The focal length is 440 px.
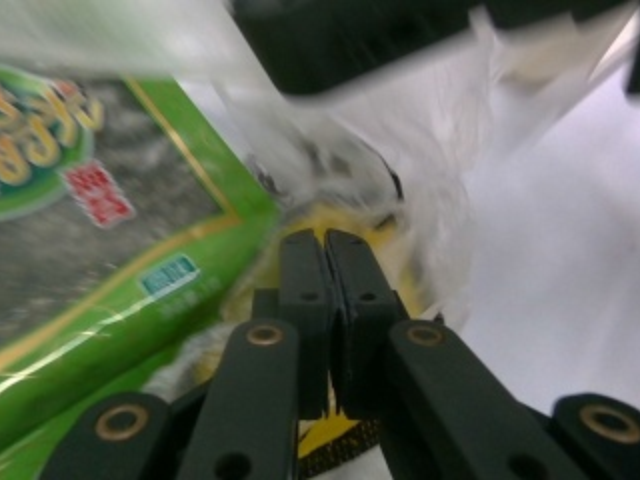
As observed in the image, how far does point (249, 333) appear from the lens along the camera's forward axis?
0.227ft

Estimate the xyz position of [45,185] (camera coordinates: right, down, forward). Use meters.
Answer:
(-0.068, -0.014, 0.102)

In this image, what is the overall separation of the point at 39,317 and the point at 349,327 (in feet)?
0.216

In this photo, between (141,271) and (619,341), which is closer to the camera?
(141,271)

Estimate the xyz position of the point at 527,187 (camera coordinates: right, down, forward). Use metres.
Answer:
(0.092, -0.024, 0.205)

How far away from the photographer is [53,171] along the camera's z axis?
104mm

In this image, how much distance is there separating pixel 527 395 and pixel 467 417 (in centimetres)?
11.6

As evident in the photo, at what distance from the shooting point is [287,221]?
108 millimetres

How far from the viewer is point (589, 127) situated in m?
0.248

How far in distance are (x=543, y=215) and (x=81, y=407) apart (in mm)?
191

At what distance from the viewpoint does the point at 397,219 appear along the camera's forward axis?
0.117 meters

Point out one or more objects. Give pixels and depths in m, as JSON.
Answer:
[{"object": "green snack packet", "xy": [35, 251], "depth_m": 0.093}]

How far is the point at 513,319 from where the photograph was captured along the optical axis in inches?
6.55

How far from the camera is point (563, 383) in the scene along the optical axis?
162mm

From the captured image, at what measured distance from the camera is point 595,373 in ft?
0.559

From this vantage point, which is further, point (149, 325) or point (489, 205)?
point (489, 205)

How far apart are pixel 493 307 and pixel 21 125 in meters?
0.162

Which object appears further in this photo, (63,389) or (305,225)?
(305,225)
